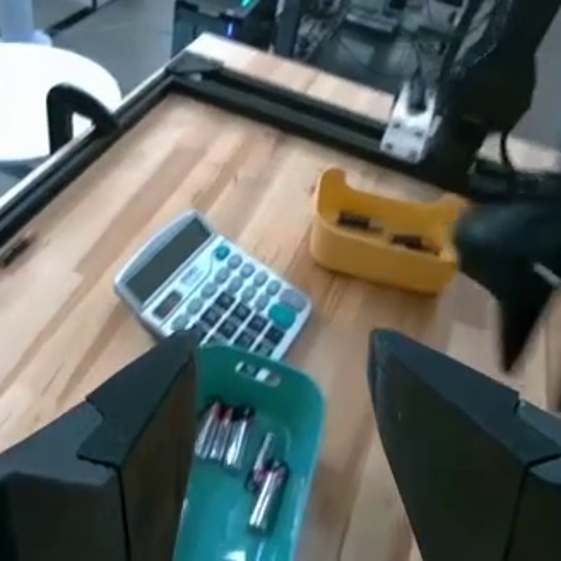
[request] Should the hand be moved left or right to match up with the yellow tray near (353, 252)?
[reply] right
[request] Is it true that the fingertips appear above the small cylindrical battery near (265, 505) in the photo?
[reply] yes
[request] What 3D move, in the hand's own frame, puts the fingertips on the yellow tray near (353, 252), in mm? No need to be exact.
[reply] right: 93; down: 115; forward: 397
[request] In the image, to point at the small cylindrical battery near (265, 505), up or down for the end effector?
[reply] down
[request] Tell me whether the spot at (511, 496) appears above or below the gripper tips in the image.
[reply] below
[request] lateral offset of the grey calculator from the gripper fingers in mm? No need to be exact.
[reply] left: 53
